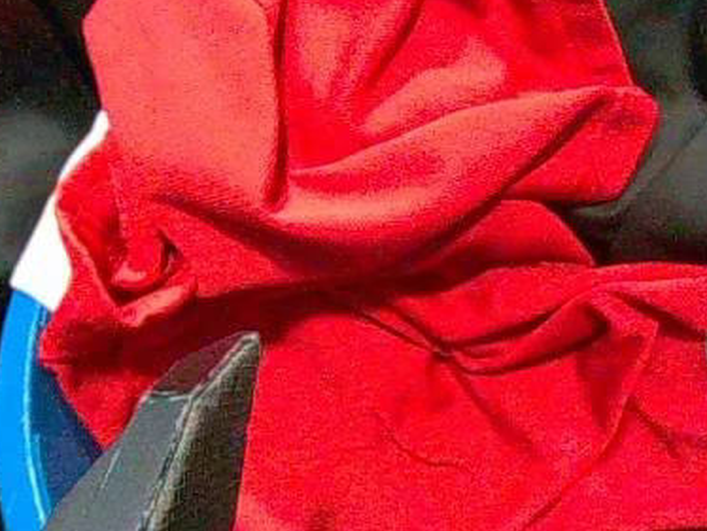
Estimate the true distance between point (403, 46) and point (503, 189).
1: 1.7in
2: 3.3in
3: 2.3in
3

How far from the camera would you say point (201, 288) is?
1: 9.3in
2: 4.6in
1

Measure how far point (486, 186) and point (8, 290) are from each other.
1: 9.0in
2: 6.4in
2

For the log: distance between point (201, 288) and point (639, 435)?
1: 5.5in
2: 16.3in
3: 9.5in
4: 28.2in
1

